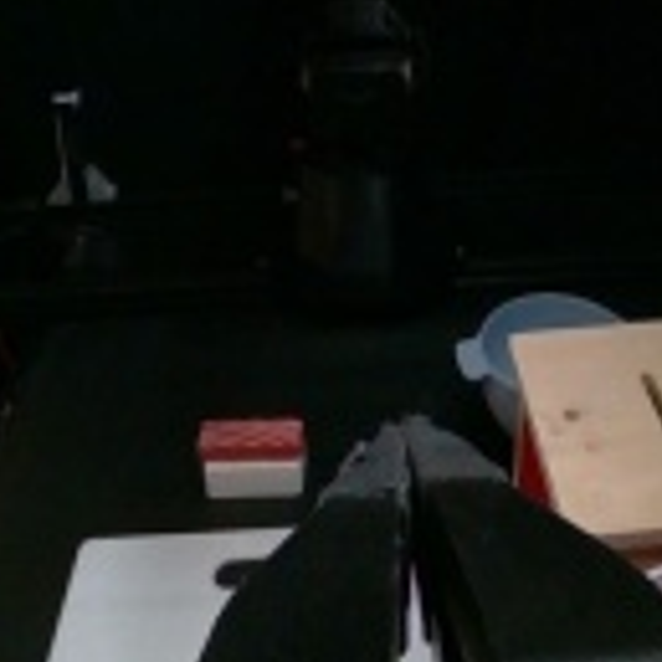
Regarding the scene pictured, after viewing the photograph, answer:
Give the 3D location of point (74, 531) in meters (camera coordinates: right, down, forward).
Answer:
(-0.175, 0.103, 0.554)

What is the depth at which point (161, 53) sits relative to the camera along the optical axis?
91.0 cm

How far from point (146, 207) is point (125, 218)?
0.087 feet

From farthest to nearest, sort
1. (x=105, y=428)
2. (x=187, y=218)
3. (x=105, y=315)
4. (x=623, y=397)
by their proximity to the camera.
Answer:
(x=187, y=218), (x=105, y=315), (x=105, y=428), (x=623, y=397)

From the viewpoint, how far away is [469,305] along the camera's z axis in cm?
74.8

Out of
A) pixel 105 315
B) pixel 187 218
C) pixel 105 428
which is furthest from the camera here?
pixel 187 218

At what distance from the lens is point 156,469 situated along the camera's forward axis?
0.598m

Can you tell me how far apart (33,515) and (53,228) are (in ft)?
1.222

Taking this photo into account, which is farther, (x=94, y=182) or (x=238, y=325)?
(x=94, y=182)

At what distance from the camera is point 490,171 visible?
94.7 centimetres

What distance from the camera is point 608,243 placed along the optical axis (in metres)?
0.823

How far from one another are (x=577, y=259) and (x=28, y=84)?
0.621 m

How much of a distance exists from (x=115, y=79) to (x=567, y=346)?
0.613 m

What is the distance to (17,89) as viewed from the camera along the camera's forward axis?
929mm

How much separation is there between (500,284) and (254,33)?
0.351 meters

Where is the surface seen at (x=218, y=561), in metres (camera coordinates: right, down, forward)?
(-0.074, 0.114, 0.529)

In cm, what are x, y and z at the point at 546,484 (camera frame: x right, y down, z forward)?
(11.5, 6.1, 42.1)

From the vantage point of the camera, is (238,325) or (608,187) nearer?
(238,325)

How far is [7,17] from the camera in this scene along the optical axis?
903 mm

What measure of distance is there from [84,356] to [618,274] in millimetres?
500

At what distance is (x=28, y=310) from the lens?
759mm

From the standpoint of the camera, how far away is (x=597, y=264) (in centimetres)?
76.8

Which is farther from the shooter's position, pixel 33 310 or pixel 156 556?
pixel 33 310
